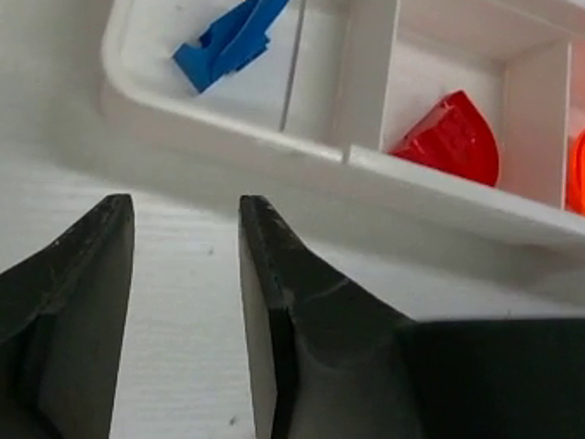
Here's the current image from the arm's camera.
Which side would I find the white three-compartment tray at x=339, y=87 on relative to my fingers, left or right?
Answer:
Right for the white three-compartment tray at x=339, y=87.
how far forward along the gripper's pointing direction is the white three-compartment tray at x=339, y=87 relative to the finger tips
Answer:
0.115 m in the pointing direction.
